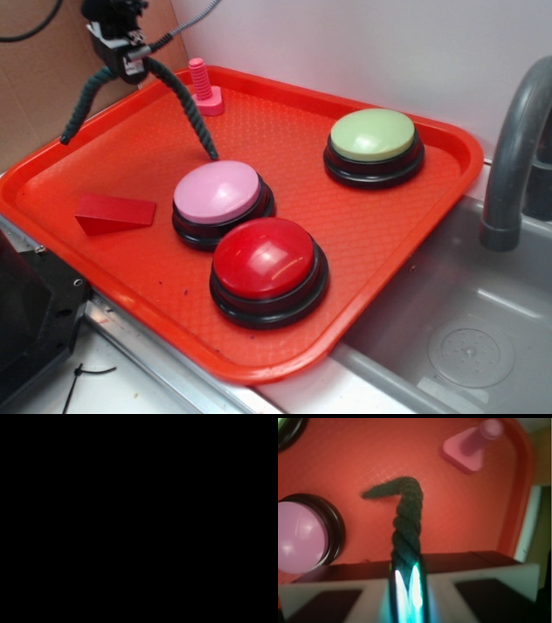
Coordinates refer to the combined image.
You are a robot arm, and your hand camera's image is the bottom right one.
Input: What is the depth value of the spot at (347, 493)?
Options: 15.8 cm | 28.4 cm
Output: 15.8 cm
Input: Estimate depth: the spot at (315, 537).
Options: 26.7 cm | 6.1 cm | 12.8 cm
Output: 12.8 cm
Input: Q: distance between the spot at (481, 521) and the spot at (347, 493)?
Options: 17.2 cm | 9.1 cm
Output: 17.2 cm
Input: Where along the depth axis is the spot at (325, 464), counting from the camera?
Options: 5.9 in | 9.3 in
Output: 5.9 in
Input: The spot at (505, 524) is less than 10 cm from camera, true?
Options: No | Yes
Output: No
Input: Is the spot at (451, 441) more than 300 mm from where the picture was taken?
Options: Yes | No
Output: No
